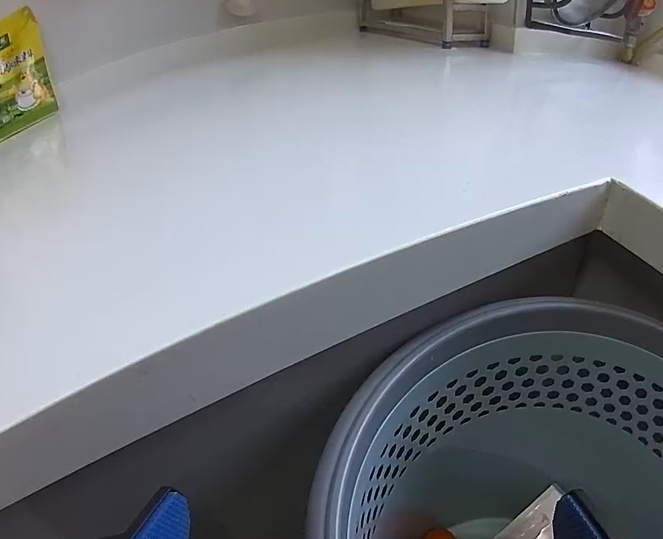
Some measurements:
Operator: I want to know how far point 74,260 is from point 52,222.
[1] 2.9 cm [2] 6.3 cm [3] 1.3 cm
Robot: [2]
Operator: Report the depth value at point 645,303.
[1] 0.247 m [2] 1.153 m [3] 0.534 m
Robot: [1]
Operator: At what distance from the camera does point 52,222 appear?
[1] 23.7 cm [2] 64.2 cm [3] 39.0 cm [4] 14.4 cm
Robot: [1]
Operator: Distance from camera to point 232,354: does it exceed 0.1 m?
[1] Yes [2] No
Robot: [1]
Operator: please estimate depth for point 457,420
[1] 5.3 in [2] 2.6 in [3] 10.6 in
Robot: [3]
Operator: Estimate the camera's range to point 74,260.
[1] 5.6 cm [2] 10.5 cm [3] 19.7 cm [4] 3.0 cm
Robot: [3]
